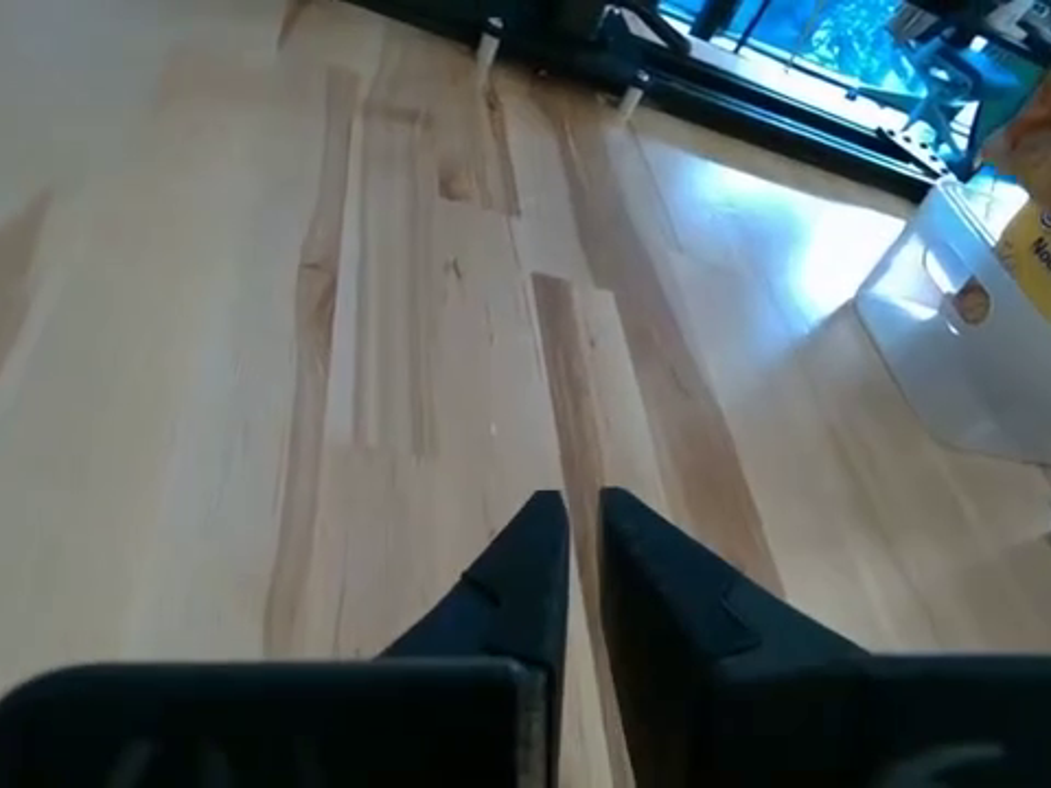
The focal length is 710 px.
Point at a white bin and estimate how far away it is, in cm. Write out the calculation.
Pixel: (992, 373)
Opposite edges: (934, 435), (1049, 324)
Apparent size = sqrt((1049 - 934)^2 + (435 - 324)^2) = 160 px
Physical size ≈ 7.8 cm
Distance from the camera = focal length * physical size / apparent size = 710 * 7.8 / 160 = 34.6 cm
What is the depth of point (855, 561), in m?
0.297
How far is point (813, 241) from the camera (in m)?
0.479
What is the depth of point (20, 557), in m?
0.177
